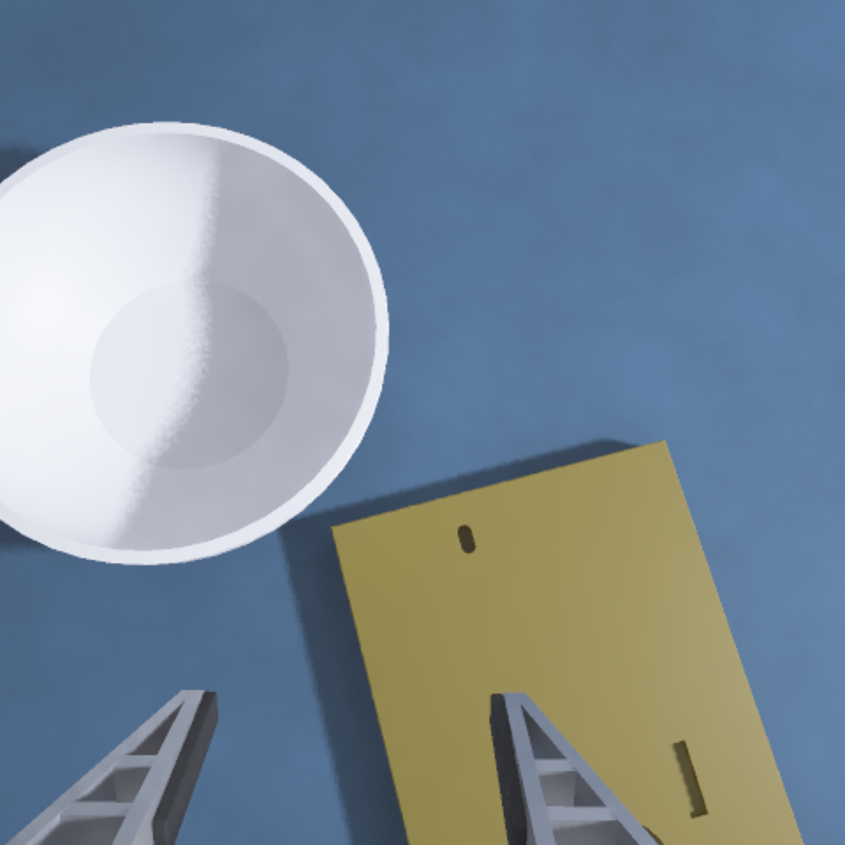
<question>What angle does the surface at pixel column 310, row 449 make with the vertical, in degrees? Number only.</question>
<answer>44</answer>
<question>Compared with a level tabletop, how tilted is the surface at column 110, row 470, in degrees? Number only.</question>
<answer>34</answer>
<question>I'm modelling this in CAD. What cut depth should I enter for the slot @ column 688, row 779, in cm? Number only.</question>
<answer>0.3</answer>
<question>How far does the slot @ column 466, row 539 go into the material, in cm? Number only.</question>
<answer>0.7</answer>
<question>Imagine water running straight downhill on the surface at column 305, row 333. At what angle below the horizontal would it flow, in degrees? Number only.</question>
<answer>33</answer>
